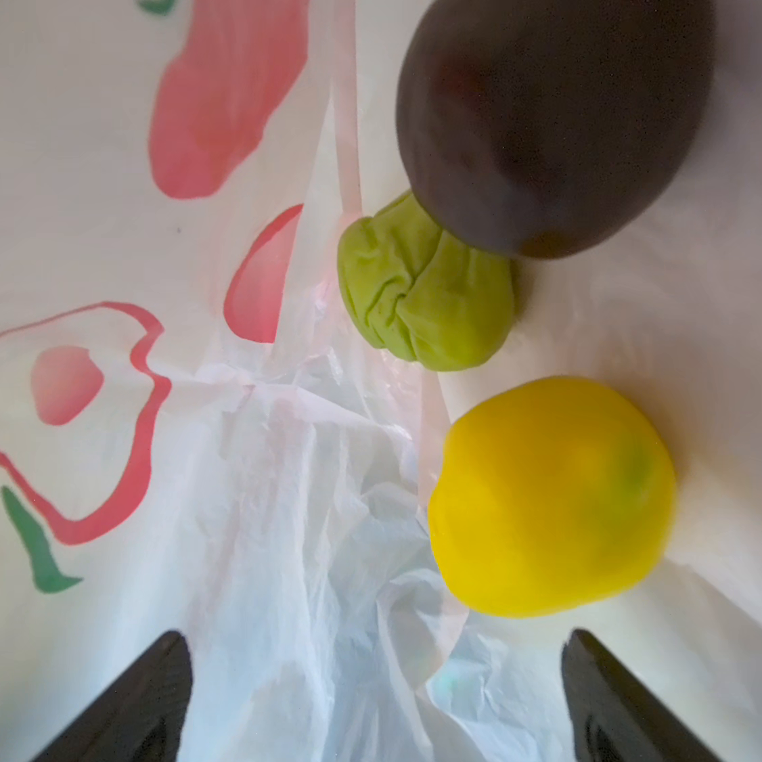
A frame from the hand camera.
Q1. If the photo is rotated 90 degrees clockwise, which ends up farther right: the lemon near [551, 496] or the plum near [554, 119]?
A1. The plum.

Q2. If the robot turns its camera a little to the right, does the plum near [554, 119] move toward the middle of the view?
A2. Yes.

